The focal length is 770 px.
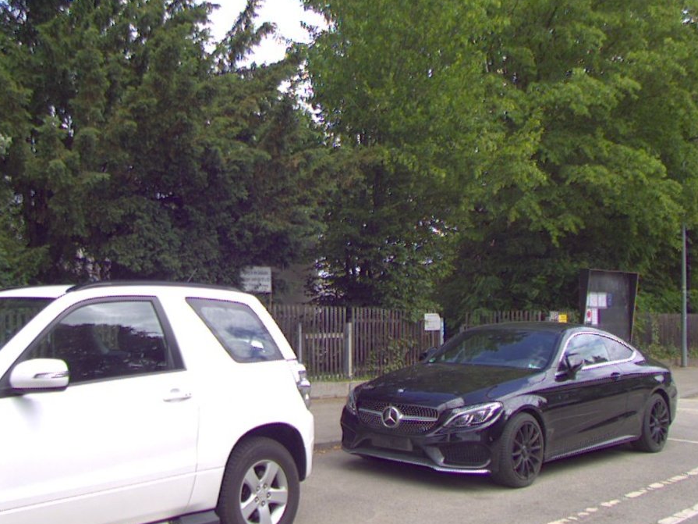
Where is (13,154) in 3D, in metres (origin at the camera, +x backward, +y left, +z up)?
(-10.23, 4.65, 1.46)

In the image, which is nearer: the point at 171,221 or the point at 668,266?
the point at 171,221

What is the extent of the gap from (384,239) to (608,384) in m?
5.79

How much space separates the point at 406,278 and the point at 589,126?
10009 millimetres

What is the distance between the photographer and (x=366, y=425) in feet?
24.2

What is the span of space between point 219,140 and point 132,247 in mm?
1762

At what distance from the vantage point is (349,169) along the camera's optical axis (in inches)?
487

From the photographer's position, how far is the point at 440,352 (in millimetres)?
8843

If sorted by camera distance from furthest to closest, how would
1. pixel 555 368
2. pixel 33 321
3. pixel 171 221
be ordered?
pixel 171 221 → pixel 555 368 → pixel 33 321

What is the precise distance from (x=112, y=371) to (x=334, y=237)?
28.5ft

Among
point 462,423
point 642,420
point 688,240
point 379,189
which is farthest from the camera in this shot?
point 688,240

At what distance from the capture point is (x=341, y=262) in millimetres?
15153

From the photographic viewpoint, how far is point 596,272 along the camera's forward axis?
1960 centimetres

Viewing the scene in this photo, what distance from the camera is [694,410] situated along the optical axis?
13.3 meters

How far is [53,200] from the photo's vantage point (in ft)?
29.5

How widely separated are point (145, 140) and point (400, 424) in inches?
190

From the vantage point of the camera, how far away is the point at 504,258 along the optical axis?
1989 cm

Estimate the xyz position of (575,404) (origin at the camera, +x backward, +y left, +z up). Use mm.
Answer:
(-7738, -2081, -1297)

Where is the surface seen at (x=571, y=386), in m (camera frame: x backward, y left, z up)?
(-7.72, -2.03, -1.14)

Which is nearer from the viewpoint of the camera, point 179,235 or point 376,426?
point 376,426

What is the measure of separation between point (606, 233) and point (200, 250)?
14607 millimetres

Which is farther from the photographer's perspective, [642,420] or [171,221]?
[171,221]

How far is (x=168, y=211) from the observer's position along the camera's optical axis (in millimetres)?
10147
